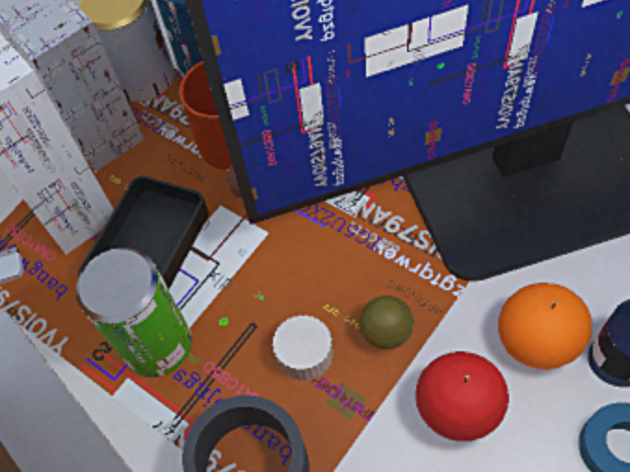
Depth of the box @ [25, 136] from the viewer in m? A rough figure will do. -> About 0.57 metres.
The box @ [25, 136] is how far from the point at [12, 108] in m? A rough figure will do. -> About 0.03 metres.
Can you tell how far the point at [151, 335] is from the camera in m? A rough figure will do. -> About 0.55 metres.
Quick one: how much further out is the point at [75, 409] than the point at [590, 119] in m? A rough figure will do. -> About 0.83 metres.
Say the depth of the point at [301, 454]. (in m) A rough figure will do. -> About 0.52 metres.
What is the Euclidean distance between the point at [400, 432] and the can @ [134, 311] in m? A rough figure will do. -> About 0.24 metres.
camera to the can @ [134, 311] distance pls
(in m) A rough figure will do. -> About 0.52 metres.
